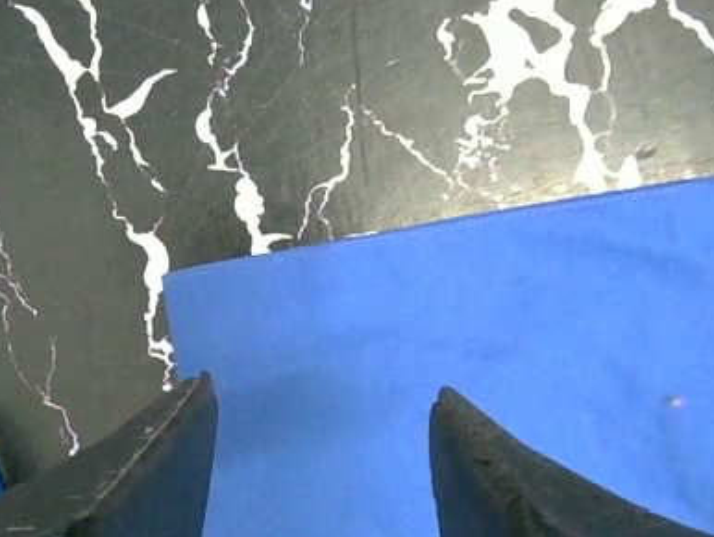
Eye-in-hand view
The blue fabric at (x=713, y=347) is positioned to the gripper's right.
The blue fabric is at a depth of 22 cm.
